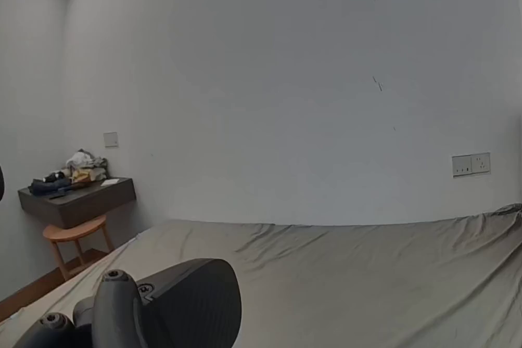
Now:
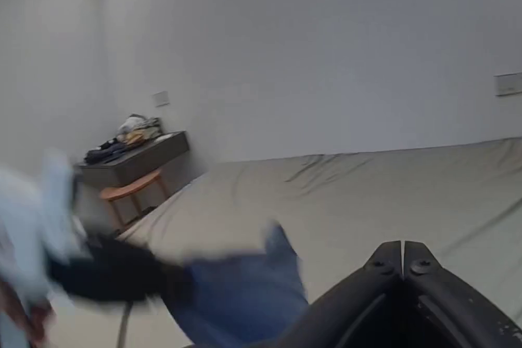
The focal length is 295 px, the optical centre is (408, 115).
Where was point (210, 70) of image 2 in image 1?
[163, 120]
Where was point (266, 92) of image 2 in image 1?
[218, 153]
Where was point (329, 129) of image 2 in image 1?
[281, 199]
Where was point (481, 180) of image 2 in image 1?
[438, 264]
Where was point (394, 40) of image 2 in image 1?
[354, 115]
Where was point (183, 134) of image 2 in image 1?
[130, 182]
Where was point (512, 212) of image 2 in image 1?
[471, 299]
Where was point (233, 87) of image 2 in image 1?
[185, 142]
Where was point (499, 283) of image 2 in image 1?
out of view
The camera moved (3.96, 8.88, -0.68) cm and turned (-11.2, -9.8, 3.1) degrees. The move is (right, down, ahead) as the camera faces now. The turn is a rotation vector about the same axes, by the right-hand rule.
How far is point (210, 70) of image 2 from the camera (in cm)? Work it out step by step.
Same point in image 1: (163, 120)
Lens distortion: too large to triangulate
Depth ~ 147.6 cm
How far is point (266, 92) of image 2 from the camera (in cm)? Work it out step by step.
Same point in image 1: (218, 153)
Lens distortion: too large to triangulate
Depth ~ 145.9 cm
